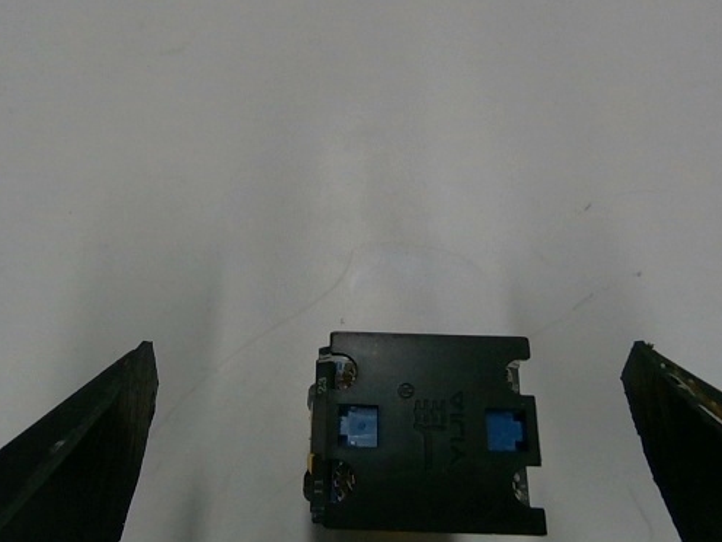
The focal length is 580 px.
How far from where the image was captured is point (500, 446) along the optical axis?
0.09 meters

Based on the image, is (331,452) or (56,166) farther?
(56,166)

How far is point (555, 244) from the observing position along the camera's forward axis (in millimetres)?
198

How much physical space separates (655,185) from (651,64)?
0.06 metres

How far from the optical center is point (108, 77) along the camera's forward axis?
0.22m

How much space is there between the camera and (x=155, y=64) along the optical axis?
0.727 feet

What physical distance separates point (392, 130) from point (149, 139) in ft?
0.29

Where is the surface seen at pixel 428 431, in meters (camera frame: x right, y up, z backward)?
(0.011, -0.026, -0.094)

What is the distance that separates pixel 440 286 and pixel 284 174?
0.221 feet

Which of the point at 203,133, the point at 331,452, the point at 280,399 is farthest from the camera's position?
the point at 203,133

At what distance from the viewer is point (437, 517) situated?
0.09 m

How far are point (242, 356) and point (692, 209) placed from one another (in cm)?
16.2

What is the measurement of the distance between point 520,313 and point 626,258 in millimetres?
43

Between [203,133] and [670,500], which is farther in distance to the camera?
[203,133]

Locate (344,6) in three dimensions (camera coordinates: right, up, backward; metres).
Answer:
(-0.007, 0.110, -0.237)

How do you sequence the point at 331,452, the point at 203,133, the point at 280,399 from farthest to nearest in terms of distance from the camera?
the point at 203,133 > the point at 280,399 > the point at 331,452

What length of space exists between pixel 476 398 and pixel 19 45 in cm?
23.1

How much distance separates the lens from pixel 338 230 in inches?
7.74

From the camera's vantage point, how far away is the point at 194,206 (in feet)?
0.65

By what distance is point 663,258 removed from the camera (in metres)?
0.20

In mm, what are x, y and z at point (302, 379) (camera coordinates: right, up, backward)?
(-18, -33, -177)

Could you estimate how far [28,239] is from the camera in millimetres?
191
